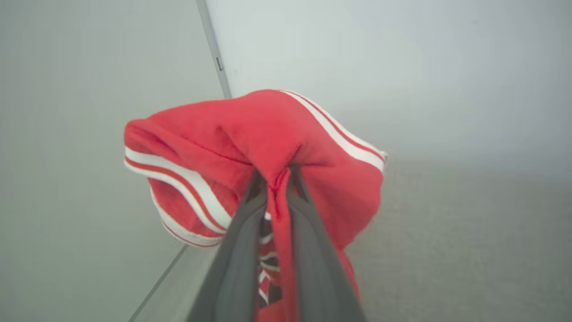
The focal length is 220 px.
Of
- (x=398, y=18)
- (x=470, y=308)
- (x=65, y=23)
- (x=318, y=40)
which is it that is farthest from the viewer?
(x=318, y=40)

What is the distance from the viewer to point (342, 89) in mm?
536

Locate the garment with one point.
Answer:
[250, 134]

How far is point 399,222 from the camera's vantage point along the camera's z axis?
311mm

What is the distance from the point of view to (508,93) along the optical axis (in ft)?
1.277

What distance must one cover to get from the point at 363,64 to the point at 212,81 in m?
0.381

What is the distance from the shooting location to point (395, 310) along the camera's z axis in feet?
0.744

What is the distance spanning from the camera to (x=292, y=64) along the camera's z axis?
556mm

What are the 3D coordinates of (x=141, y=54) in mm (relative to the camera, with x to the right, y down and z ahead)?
(-268, -189, 406)

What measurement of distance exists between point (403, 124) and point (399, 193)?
0.233 m

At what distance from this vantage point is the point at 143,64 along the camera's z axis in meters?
0.413

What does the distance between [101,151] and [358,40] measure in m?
0.543

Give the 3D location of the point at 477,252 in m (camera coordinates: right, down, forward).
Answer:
(0.244, 0.125, 0.260)

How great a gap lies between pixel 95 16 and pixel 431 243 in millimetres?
596

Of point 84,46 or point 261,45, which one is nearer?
point 84,46

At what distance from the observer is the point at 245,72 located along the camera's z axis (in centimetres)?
63.8

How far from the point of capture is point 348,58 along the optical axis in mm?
489

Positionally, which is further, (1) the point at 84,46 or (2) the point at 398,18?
(2) the point at 398,18
